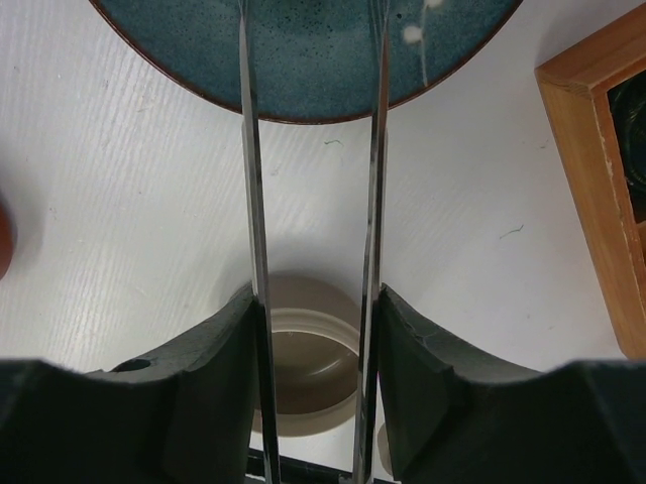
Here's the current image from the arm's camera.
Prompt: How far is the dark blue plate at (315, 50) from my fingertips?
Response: 115 mm.

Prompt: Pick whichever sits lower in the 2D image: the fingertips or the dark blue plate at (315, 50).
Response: The fingertips.

